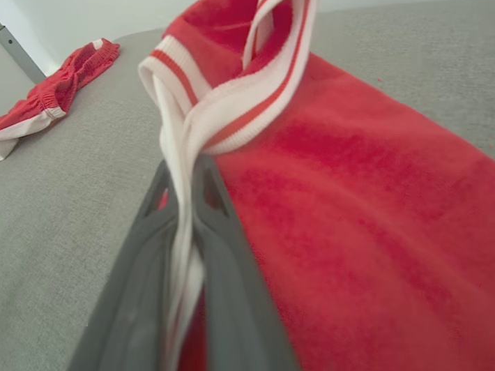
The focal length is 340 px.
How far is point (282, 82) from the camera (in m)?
0.119
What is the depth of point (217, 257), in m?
0.071
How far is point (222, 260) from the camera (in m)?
0.070
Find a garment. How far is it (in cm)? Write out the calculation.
Position in the image: (42, 109)
Edge pixels: (24, 99), (46, 127)
Span in pixels = √((46 − 24)² + (127 − 99)²) = 36 px
Physical span ≈ 4.1 cm
Depth = focal length × physical span / span in pixels = 340 × 4.1 / 36 = 38.7 cm
